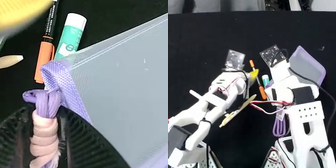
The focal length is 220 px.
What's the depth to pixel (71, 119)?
Roughly 9.3cm
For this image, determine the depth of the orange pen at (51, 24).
Roughly 21.8cm
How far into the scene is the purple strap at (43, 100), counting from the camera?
Roughly 8.9cm
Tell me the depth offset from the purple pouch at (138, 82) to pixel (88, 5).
Roughly 4.7cm
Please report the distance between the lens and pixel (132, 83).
Roughly 18.1cm
